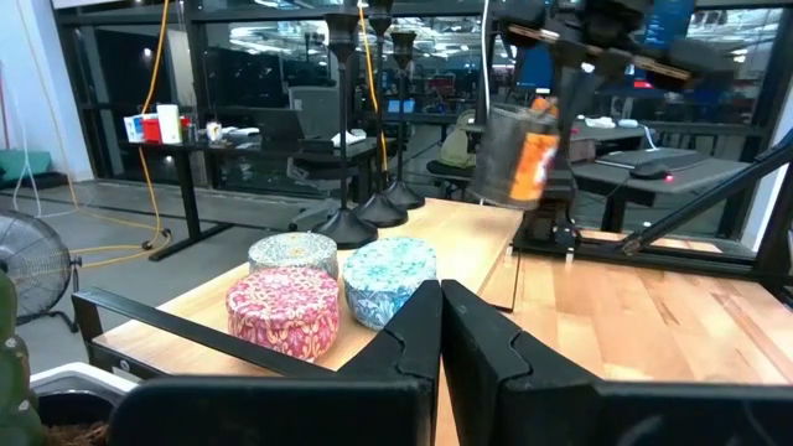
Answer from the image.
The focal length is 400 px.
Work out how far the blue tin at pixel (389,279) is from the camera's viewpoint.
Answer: 24.4 cm, roughly.
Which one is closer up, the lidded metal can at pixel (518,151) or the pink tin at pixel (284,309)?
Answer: The pink tin is in front.
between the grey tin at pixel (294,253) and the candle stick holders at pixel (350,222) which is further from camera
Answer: The candle stick holders is further.
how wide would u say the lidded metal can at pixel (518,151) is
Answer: My estimate is 7.7 cm.
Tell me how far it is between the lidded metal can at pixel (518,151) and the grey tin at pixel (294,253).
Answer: Approximately 25.3 cm.
